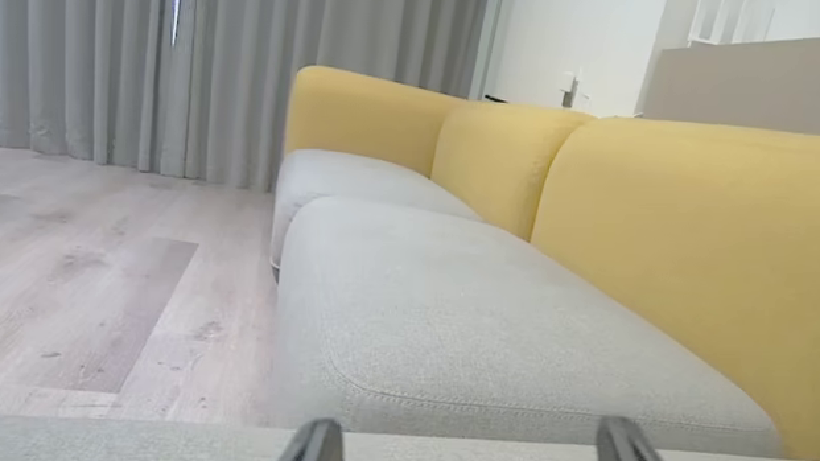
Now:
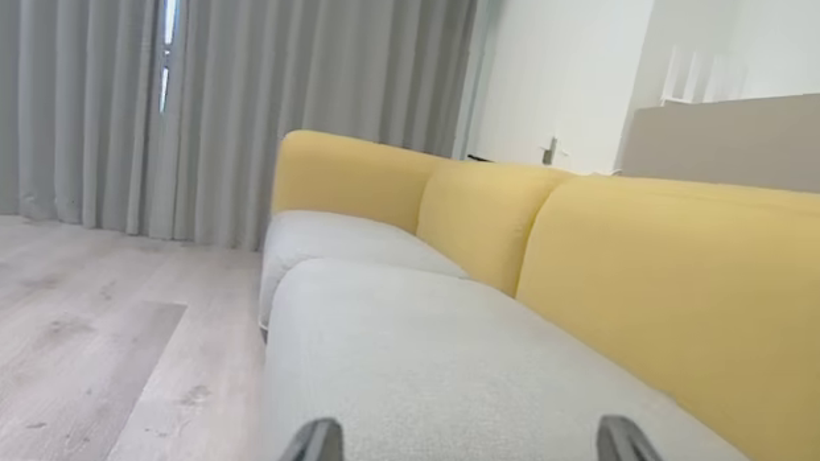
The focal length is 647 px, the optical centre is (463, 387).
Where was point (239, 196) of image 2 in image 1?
[251, 134]
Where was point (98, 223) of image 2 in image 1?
[109, 159]
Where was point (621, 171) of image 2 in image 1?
[642, 113]
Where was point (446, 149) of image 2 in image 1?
[464, 87]
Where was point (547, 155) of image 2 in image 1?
[567, 97]
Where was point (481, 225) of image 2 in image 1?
[497, 167]
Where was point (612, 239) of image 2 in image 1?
[630, 182]
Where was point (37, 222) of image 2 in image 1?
[48, 156]
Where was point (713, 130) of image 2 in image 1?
[740, 72]
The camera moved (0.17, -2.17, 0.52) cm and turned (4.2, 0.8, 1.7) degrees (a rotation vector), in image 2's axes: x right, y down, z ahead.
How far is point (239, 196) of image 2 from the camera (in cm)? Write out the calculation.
In image 1: (251, 134)
Lens distortion: small
Corrected for the turn = (251, 134) rotated by (-4.2, -0.8, -1.7) degrees = (240, 193)
Shift in y = 193 - 196 = -3 px, too small to triangulate
Depth by eye: about 337.6 cm
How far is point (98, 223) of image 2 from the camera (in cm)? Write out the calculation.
In image 1: (109, 159)
Lens distortion: small
Corrected for the turn = (109, 159) rotated by (-4.2, -0.8, -1.7) degrees = (99, 220)
Shift in y = 220 - 223 = -3 px, too small to triangulate
Depth by eye: about 323.9 cm
